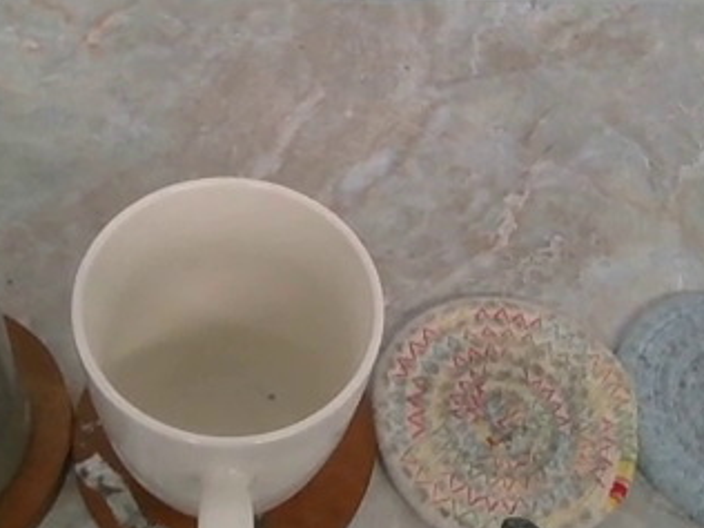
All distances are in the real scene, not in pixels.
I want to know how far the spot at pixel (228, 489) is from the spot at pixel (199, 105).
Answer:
9.7 inches
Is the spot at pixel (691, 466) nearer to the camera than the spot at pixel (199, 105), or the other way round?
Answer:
the spot at pixel (691, 466)
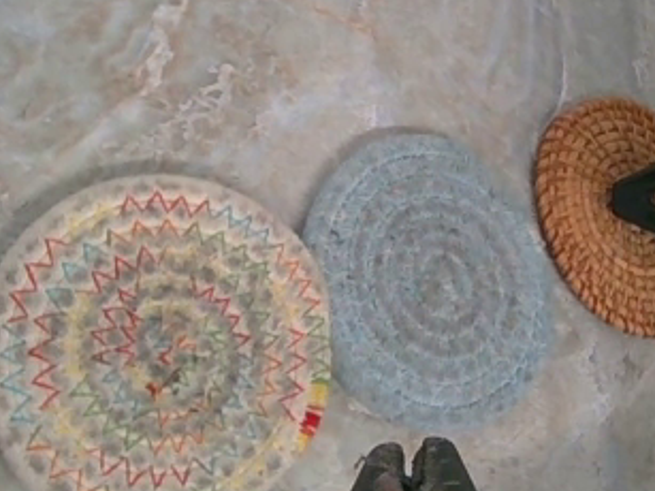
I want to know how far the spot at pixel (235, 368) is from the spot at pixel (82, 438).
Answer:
1.9 inches
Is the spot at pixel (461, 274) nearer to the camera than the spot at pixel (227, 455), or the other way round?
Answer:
the spot at pixel (227, 455)
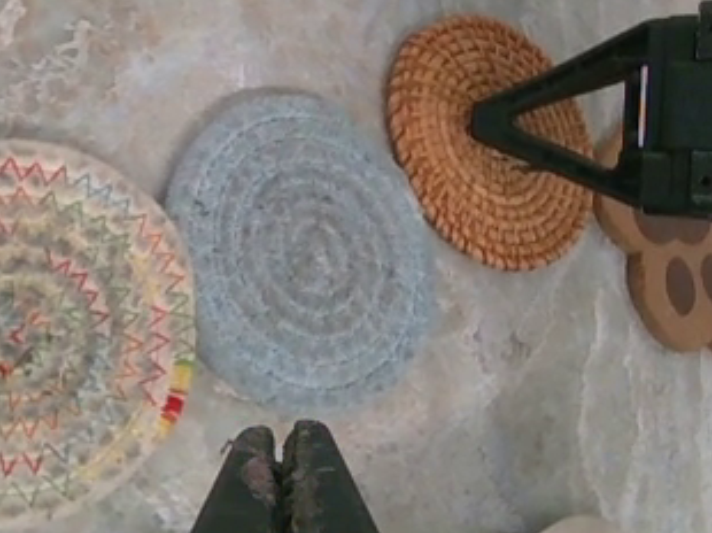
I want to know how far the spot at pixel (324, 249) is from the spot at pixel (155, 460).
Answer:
3.5 inches
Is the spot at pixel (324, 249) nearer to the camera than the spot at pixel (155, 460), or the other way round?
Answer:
the spot at pixel (155, 460)
